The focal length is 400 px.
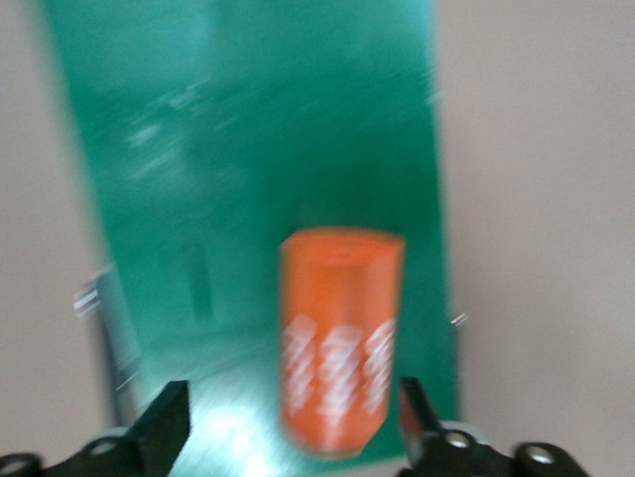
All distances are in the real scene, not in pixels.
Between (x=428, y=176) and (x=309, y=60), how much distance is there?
7.0cm

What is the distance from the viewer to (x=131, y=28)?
0.152 metres

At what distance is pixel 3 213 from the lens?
0.226 m

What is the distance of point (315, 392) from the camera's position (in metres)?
0.155

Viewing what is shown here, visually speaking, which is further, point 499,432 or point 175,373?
point 499,432

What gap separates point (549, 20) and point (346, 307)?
220 millimetres

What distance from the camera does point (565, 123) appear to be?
0.250 m

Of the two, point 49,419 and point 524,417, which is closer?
point 49,419

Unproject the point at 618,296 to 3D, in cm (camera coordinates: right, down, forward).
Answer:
(21.6, 4.1, 28.2)

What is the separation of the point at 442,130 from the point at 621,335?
20.7 centimetres

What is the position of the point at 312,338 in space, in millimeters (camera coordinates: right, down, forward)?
(-2, 38, 152)

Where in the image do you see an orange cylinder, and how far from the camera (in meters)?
(339, 341), 0.148 meters

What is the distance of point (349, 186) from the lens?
173 mm

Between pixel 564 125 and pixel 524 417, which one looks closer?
pixel 564 125

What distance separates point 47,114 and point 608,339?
395mm

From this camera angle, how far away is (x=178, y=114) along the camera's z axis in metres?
0.161

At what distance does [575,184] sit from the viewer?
0.260m

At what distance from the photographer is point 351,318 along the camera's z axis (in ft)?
0.482
